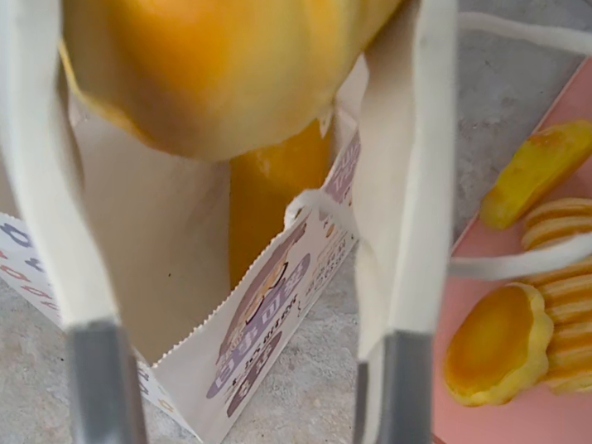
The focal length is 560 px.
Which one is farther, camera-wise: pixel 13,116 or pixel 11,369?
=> pixel 11,369
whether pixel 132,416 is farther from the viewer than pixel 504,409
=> no
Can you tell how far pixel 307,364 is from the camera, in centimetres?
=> about 44.1 cm
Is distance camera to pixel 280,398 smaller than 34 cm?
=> no
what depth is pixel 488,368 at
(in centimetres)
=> about 40.1 cm
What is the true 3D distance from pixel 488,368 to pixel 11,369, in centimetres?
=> about 36.8 cm
